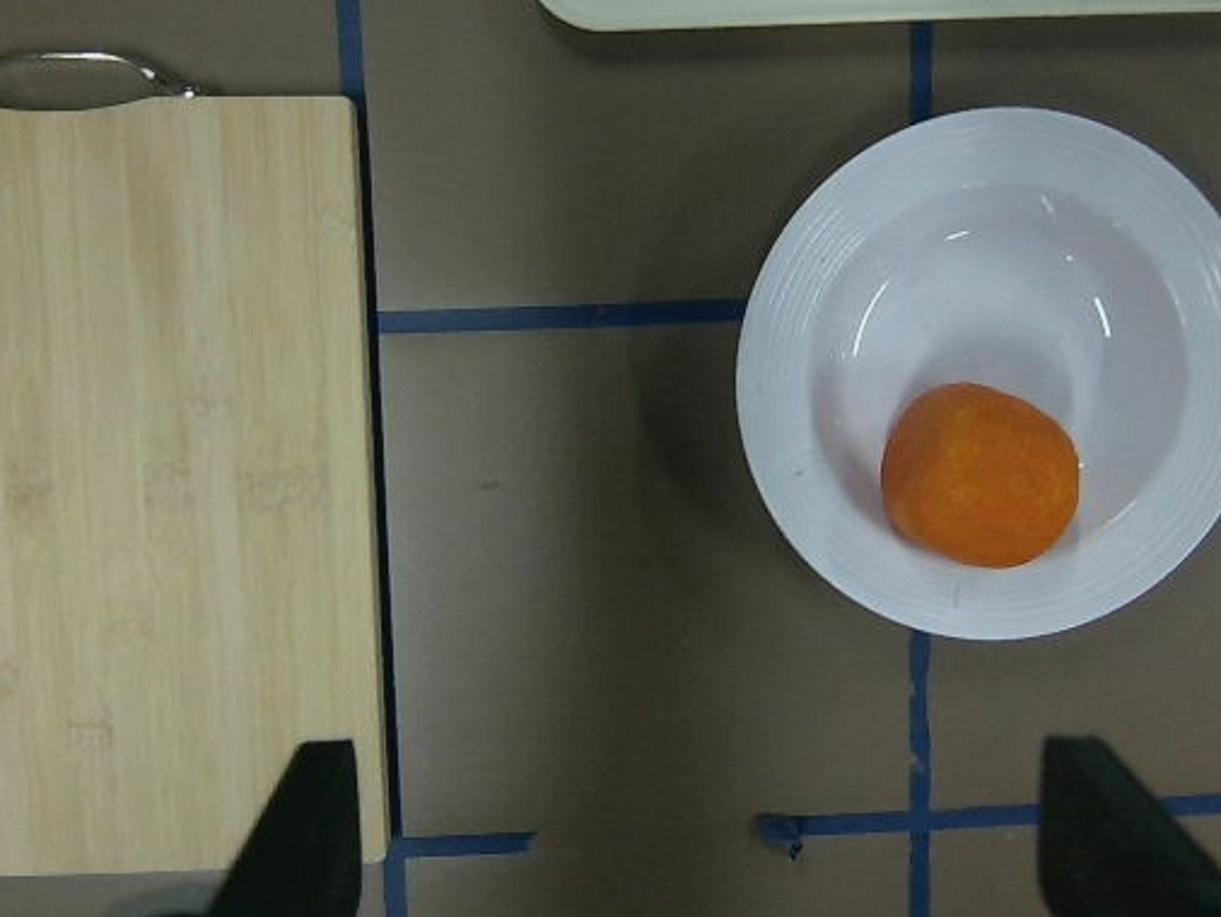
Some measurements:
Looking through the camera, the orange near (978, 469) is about 0.43m away.
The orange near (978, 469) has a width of 0.08m.
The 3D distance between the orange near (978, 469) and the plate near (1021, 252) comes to 0.11m.
